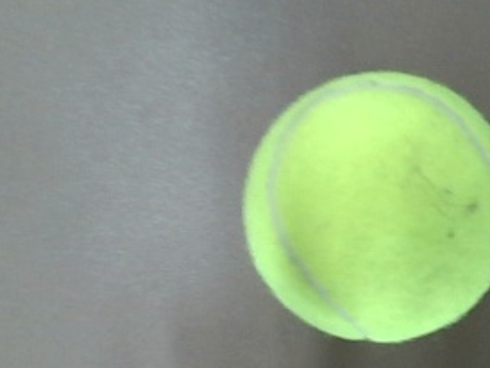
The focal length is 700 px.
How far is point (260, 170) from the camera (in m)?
0.167
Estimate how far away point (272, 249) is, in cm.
16.4
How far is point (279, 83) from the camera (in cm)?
19.8
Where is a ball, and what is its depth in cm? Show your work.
Location: (378, 213)
Endpoints: (380, 72), (380, 342)
Size in the image = 342 − 72 = 270 px
True size ≈ 6.4 cm
Distance from the camera = focal length × true size ÷ size in the image = 700 × 6.4 ÷ 270 = 16.6 cm
